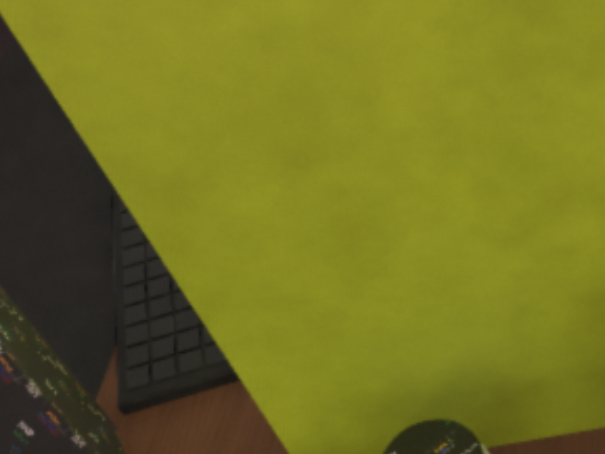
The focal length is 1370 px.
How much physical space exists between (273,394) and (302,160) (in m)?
0.205

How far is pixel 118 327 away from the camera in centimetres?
102.7

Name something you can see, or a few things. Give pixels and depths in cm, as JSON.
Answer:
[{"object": "box", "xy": [3, 411], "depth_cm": 83.5}]

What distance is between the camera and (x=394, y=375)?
2.679 ft

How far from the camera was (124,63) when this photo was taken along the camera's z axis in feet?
2.077

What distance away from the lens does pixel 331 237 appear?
721mm

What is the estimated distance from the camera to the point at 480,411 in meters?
0.845

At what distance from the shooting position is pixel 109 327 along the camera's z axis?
1.051 metres

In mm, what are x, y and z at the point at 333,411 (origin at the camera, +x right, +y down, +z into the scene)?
(19, 113, 846)

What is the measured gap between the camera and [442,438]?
781 millimetres

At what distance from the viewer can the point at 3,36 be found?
136.0cm

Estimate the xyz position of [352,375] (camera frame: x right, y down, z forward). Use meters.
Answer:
(0.029, 0.088, 0.817)
